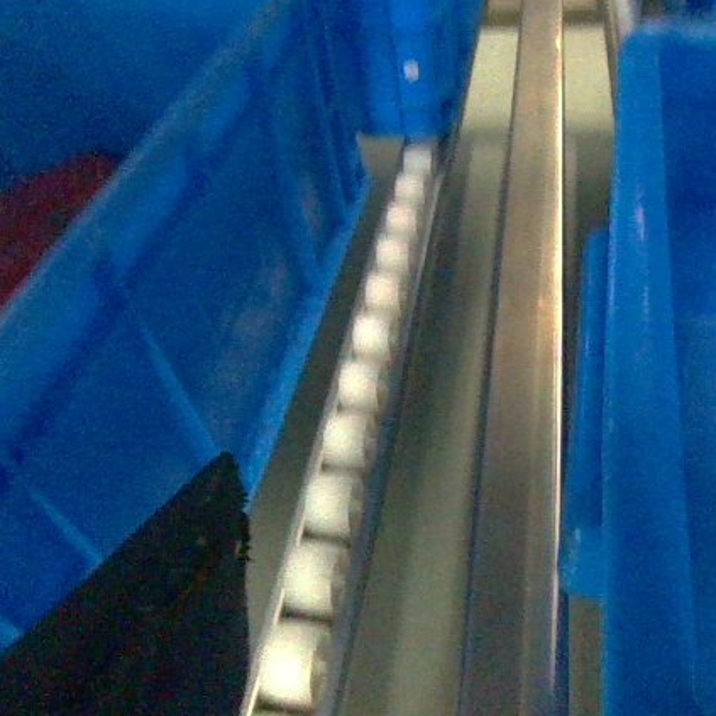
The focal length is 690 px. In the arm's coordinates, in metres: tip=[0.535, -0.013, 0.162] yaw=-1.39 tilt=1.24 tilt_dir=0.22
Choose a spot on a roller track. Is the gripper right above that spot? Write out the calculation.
Roller track: at (356, 462)
Going straight down, the gripper lands: below the picture
Offset right in the picture ≈ -0.067 m
Offset up in the picture ≈ 0.121 m
Picture right, in the arm's axes = (cos(yaw), sin(yaw)) = (cos(-1.39), sin(-1.39)) = (0.180, -0.984)
Picture up, in the arm's axes = (-sin(yaw), cos(yaw)) = (0.984, 0.180)
Move = offset right × picture right + offset up × picture up = -0.067 × (0.180, -0.984) + 0.121 × (0.984, 0.180) = (0.107, 0.088) m
Target = tip + move = (0.535, -0.013) + (0.107, 0.088) = (0.642, 0.075) m
Length of the move = √(0.107² + 0.088²) = 0.139 m
Lined up (within 0.02 m)? 0.139 ≥ 0.02, so no
